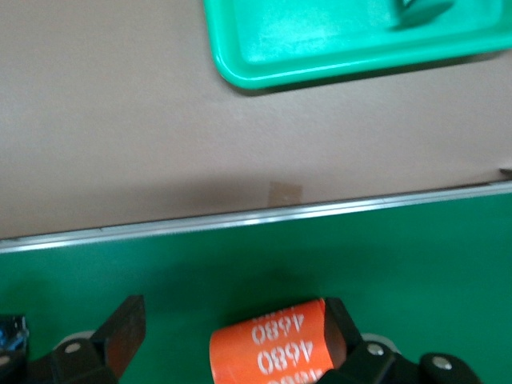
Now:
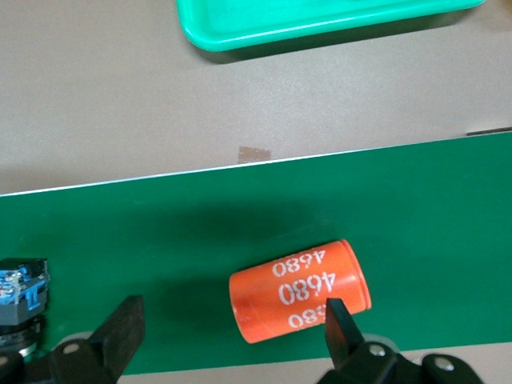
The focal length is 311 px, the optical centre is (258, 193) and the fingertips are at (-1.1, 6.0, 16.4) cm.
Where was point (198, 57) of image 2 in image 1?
[229, 89]
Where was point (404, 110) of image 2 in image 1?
[433, 145]
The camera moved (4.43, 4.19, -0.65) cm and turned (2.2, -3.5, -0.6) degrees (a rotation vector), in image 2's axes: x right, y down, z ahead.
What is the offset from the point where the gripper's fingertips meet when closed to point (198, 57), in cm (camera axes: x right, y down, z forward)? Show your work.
In image 1: (229, 89)
Lens distortion: small
Corrected for the turn = (229, 89) rotated by (-2.2, 3.5, 0.6) degrees = (249, 102)
Parallax in x = 249 − 198 = 51 px
Pixels from centre = 249 − 258 = -9 px
Depth = (focal length × move right − pixels from centre × move ahead) / parallax = (311 × 4.43 − (-9) × (-0.65)) / 51 = (1377.73 − 5.85) / 51 = 1371.88 / 51 = 26.9 cm
Right of the camera = (x − centre x) × depth / focal length = (198 − 258) × 26.9 / 311 = -5.2 cm
Down from the camera = (y − centre y) × depth / focal length = (57 − 193) × 26.9 / 311 = -11.8 cm
Offset = (right, down, depth) − fingertips = (-5.2, -11.8, 26.9) − (-1.1, 6.0, 16.4) = (-4.1, -17.8, 10.5) cm
Between the fingers? no
